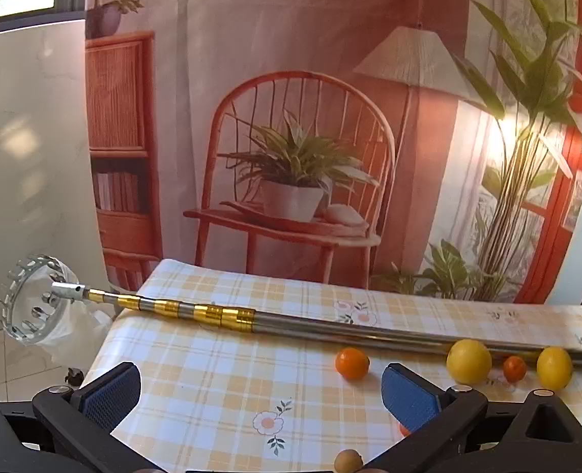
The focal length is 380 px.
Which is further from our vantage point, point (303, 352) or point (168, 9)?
point (168, 9)

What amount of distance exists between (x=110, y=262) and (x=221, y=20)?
695mm

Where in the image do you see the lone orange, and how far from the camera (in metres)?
(352, 362), 0.411 metres

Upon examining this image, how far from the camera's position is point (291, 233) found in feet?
2.904

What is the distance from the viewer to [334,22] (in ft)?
2.204

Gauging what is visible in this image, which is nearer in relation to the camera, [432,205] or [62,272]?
[62,272]

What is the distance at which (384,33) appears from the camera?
2.188 ft

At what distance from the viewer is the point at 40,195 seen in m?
0.994

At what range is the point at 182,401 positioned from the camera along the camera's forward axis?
0.363 meters

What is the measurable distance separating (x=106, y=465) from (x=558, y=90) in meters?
0.934

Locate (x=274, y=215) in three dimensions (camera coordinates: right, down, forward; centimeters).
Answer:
(-3.6, -4.7, 87.3)

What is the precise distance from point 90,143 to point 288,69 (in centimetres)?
51.4

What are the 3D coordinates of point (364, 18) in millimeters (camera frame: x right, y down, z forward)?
(150, -435, 659)

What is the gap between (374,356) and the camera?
458 millimetres

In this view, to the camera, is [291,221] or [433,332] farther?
[291,221]

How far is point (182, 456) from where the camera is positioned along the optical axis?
11.92 inches

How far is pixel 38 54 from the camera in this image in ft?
2.700

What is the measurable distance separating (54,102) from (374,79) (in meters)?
0.872
